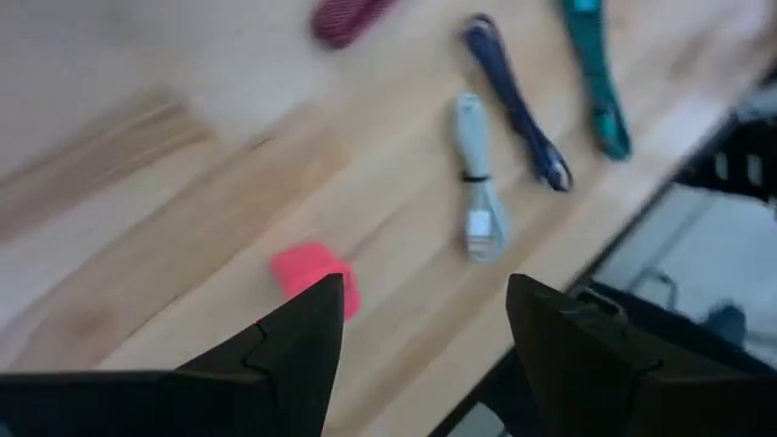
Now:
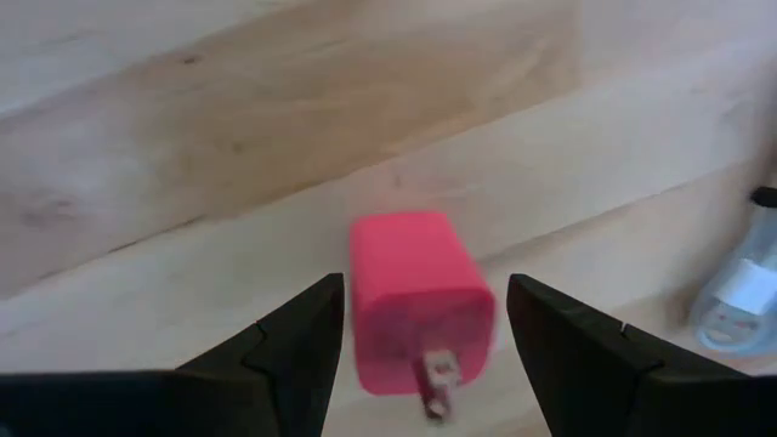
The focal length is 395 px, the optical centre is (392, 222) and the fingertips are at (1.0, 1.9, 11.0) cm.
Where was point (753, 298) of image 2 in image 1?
[478, 227]
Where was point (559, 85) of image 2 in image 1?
[340, 163]
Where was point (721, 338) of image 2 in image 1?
[483, 254]
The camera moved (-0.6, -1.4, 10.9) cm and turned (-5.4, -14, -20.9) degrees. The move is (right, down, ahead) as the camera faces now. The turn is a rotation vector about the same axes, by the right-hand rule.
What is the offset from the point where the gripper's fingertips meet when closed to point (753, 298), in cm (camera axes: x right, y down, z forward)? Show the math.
Match in image 1: (478, 227)
Lens distortion: small
Without the rotation = (478, 227) rotated by (5.4, 14, 20.9) degrees = (583, 241)
Shift in x = 583 − 753 = -170 px
Pixels from centre = 583 − 392 = 191 px
Depth = (focal length × move right − pixels from centre × move ahead) / shift = (395 × (-0.6) − 191 × 10.9) / (-170) = (-237 − 2081.9) / (-170) = -2318.9 / (-170) = 13.6 cm
Right of the camera ≈ 12.6 cm
Down from the camera ≈ 2.7 cm
Offset = (right, down, depth) − fingertips = (12.6, 2.7, 13.6) − (1.0, 1.9, 11.0) = (11.6, 0.8, 2.6) cm
Between the fingers? no
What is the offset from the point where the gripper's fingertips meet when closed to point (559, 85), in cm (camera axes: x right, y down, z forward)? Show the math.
Match in image 1: (340, 163)
Lens distortion: small
Without the rotation = (340, 163) rotated by (5.4, 14, 20.9) degrees = (467, 127)
Shift in x = 467 − 559 = -92 px
Pixels from centre = 467 − 392 = 75 px
Depth = (focal length × move right − pixels from centre × move ahead) / shift = (395 × (-0.6) − 75 × 10.9) / (-92) = (-237 − 817.5) / (-92) = -1054.5 / (-92) = 11.5 cm
Right of the camera = (x − centre x) × depth / focal length = (559 − 392) × 11.5 / 395 = 4.9 cm
Down from the camera = (y − centre y) × depth / focal length = (85 − 222) × 11.5 / 395 = -4.0 cm
Offset = (right, down, depth) − fingertips = (4.9, -4.0, 11.5) − (1.0, 1.9, 11.0) = (3.9, -5.9, 0.5) cm
Between the fingers? no
